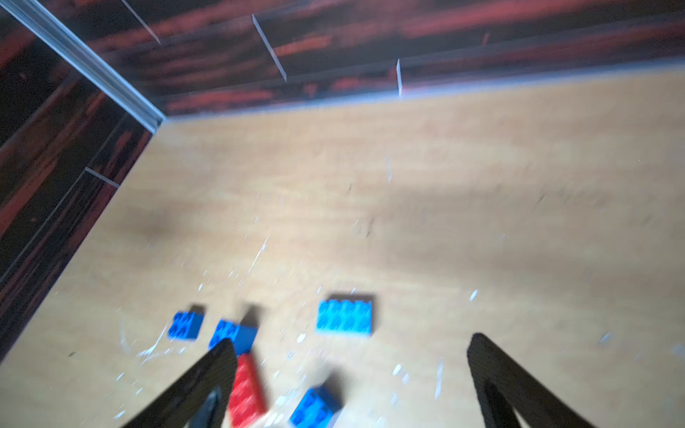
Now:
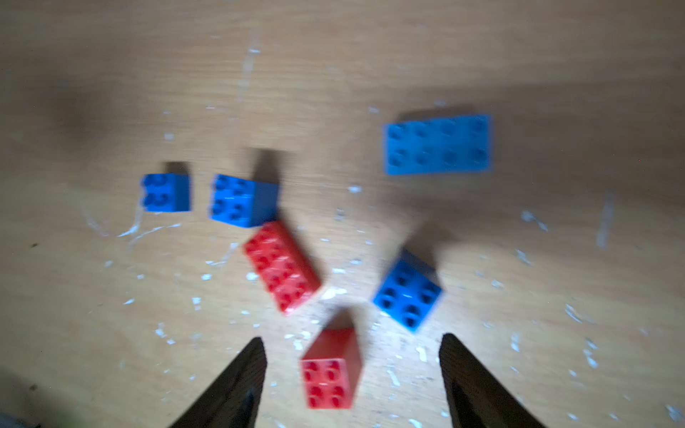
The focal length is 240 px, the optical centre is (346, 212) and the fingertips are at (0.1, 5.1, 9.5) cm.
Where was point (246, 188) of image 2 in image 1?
[235, 329]
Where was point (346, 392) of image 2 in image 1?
out of view
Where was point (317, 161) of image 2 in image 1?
[283, 316]
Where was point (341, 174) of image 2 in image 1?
[295, 327]
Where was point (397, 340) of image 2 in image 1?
out of view
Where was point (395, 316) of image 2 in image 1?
out of view
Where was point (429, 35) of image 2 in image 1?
[351, 254]
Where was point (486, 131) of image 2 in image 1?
[369, 313]
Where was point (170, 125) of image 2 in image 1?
[204, 280]
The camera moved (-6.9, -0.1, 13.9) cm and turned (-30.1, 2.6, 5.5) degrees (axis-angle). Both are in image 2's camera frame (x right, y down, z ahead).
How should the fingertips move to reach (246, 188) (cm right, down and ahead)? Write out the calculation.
Same point in image 1: (235, 329)
Lens distortion: small, but non-square pixels can throw off triangulation
Depth by eye: about 16.7 cm
Right of the camera: about -7.0 cm
Down from the camera: about -1.5 cm
From the fingertips = (right, down, depth) - fingertips = (-7.0, -1.5, 16.7) - (0.1, 5.1, 9.5) = (-7.1, -6.6, 7.2) cm
Would the fingertips close on that exact spot? no
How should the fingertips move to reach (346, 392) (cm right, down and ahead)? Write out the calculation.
Same point in image 1: out of view, so can't triangulate
Depth by eye: about 15.4 cm
Right of the camera: about 0.0 cm
Down from the camera: about 10.8 cm
From the fingertips = (right, down, depth) - fingertips = (0.0, 10.8, 15.4) - (0.1, 5.1, 9.5) = (-0.1, 5.7, 5.9) cm
Would the fingertips close on that exact spot? no
